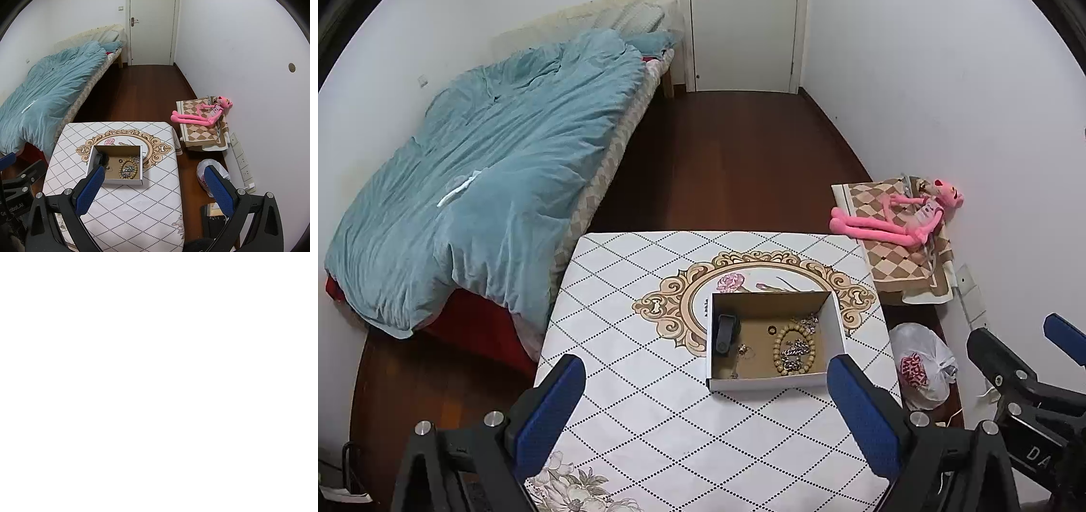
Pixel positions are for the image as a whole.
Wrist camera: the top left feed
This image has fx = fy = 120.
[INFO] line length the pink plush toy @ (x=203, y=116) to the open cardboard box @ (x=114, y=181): 33.4 in
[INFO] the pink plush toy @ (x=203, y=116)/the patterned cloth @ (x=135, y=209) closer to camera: the patterned cloth
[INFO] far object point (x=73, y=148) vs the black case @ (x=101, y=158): point (x=73, y=148)
